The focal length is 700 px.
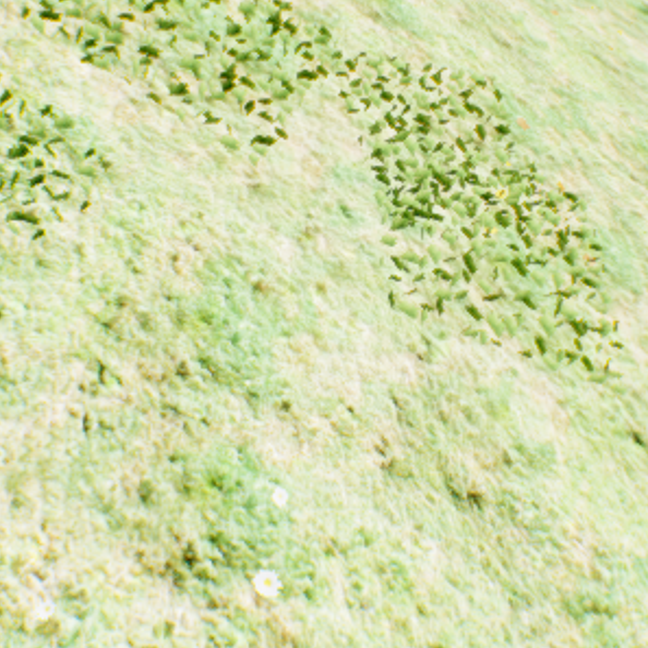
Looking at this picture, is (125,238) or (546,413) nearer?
(125,238)

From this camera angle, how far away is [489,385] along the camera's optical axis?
3679mm

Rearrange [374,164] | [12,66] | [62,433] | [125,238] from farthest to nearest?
[374,164] > [12,66] > [125,238] > [62,433]

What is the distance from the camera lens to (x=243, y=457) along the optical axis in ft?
9.85

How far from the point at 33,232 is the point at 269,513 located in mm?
1542

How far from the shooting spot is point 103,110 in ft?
11.7

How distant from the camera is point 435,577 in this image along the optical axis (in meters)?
3.08

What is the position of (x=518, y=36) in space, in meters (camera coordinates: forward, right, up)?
(5.77, 1.74, 2.58)

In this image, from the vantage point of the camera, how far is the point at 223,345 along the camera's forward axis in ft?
10.5

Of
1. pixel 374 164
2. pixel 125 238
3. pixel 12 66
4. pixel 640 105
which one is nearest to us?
pixel 125 238

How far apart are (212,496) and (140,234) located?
1.22 meters

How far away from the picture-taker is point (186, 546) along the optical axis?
277 cm

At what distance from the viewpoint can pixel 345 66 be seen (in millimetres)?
4555

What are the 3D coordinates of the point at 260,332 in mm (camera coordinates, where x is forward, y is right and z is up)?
(3306, -278, -15)

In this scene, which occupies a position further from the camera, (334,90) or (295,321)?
(334,90)

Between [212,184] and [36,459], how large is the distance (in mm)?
1551

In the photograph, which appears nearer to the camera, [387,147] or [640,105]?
[387,147]

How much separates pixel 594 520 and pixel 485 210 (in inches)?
73.5

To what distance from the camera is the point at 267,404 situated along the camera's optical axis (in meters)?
3.15

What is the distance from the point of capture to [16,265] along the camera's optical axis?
9.90 ft

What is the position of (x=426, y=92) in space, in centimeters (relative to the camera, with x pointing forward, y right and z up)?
(477, 74, 167)

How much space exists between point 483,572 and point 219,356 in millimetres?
1457

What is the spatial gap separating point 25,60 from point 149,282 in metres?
1.42
